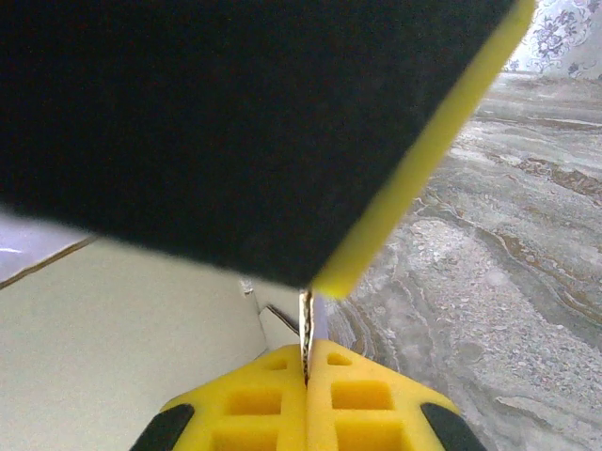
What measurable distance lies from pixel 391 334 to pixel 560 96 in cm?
34.2

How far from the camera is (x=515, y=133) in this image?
0.333 meters

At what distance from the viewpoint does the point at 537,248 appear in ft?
0.759

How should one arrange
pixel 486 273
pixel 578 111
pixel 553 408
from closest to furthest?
pixel 553 408 → pixel 486 273 → pixel 578 111

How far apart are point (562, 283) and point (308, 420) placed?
212 millimetres

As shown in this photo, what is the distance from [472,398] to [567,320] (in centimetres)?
7.2

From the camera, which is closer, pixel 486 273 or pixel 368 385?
pixel 368 385

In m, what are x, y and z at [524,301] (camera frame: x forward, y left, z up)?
(0.204, -0.125, -0.042)

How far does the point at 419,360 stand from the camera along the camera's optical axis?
0.186 meters

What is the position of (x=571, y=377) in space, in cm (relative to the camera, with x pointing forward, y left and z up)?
(17.1, -12.7, -7.1)

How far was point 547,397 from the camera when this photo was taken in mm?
166

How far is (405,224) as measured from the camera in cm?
26.1

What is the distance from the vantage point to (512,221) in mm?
252

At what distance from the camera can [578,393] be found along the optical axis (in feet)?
0.544

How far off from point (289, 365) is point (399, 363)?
0.408 ft

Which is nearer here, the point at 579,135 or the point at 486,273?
the point at 486,273

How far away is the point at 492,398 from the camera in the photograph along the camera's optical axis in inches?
6.62

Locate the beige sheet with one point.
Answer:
(114, 310)
